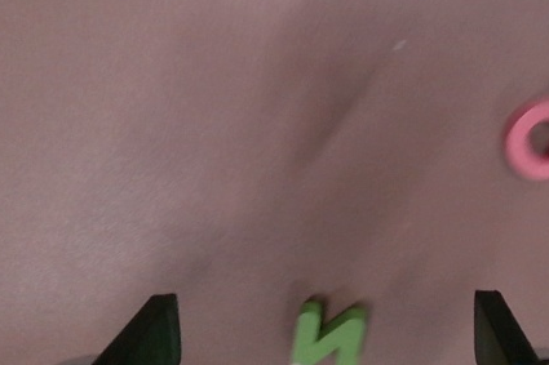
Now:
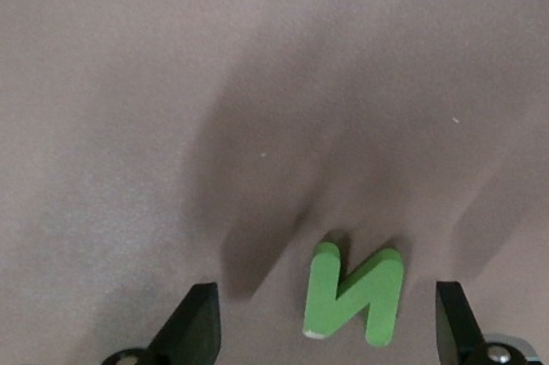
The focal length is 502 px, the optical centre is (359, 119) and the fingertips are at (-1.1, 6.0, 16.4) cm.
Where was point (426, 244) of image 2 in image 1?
[383, 307]
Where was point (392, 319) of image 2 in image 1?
[354, 358]
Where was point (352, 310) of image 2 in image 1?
[327, 351]
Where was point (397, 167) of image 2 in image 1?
[364, 252]
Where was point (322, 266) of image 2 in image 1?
[307, 320]
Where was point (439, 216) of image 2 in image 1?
[393, 288]
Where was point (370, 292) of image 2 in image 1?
[340, 338]
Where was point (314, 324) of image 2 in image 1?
[299, 358]
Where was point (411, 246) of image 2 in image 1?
[372, 308]
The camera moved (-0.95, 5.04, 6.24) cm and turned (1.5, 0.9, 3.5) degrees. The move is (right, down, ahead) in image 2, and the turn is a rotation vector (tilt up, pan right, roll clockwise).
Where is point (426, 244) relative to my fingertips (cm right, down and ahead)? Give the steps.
In image 1: (383, 307)
Lens distortion: small
Corrected for the turn = (383, 307) rotated by (-1.5, -0.9, -3.5) degrees = (387, 320)
Parallax in y = 320 - 244 = 76 px
Pixels from centre = 320 - 119 = 201 px
Depth = (focal length * move down - pixels from centre * move ahead) / parallax = (502 * 5.04 - 201 * 6.24) / 76 = (2530.08 - 1254.24) / 76 = 1275.84 / 76 = 16.8 cm
Right of the camera = (x - centre x) * depth / focal length = (426 - 359) * 16.8 / 502 = 2.2 cm
Down from the camera = (y - centre y) * depth / focal length = (244 - 119) * 16.8 / 502 = 4.2 cm
From the fingertips = (right, down, depth) - fingertips = (2.2, 4.2, 16.8) - (-1.1, 6.0, 16.4) = (3.3, -1.8, 0.4) cm
Between the fingers? maybe
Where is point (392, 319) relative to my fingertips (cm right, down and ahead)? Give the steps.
In image 1: (354, 358)
Lens distortion: small
Corrected for the turn = (354, 358) rotated by (-1.5, -0.9, -3.5) degrees = (361, 374)
Parallax in y = 374 - 319 = 55 px
Pixels from centre = 374 - 119 = 255 px
Depth = (focal length * move down - pixels from centre * move ahead) / parallax = (502 * 5.04 - 255 * 6.24) / 55 = (2530.08 - 1591.2) / 55 = 938.88 / 55 = 17.1 cm
Right of the camera = (x - centre x) * depth / focal length = (392 - 359) * 17.1 / 502 = 1.1 cm
Down from the camera = (y - centre y) * depth / focal length = (319 - 119) * 17.1 / 502 = 6.8 cm
From the fingertips = (right, down, depth) - fingertips = (1.1, 6.8, 17.1) - (-1.1, 6.0, 16.4) = (2.2, 0.8, 0.7) cm
Between the fingers? maybe
